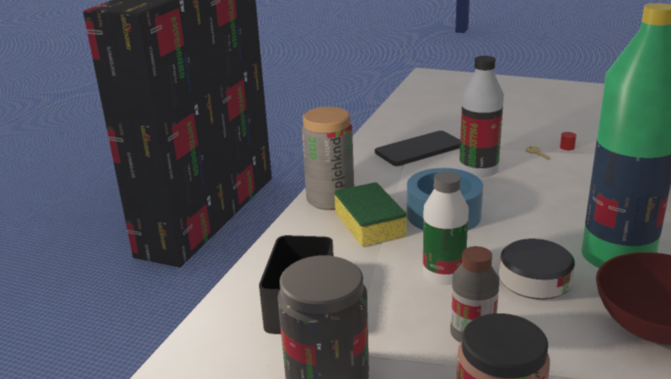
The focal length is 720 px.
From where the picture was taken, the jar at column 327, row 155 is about 98.9 centimetres away.
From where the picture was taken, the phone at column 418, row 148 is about 118.8 centimetres away.
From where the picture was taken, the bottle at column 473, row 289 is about 72.9 centimetres away.
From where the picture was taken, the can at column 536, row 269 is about 82.1 centimetres away.
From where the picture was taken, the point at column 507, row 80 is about 149.3 centimetres away.
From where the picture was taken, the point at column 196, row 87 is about 199.4 centimetres away.
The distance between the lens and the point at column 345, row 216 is 98.2 centimetres.
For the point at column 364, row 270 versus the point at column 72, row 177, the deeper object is the point at column 72, row 177.
